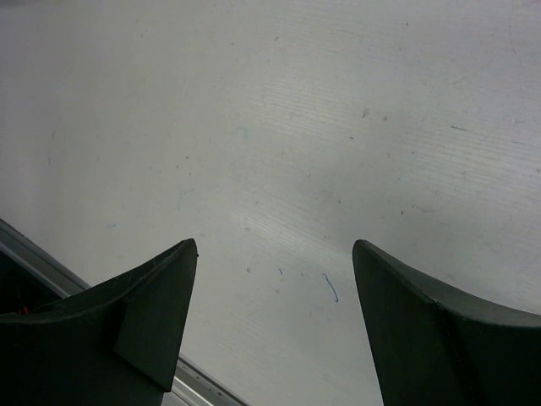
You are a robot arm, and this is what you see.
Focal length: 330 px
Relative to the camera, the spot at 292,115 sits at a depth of 11 inches.
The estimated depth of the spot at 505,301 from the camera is 8 inches.
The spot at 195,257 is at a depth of 6 inches.
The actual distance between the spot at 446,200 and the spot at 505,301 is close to 3 inches.
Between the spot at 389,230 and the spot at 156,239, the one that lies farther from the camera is the spot at 156,239.
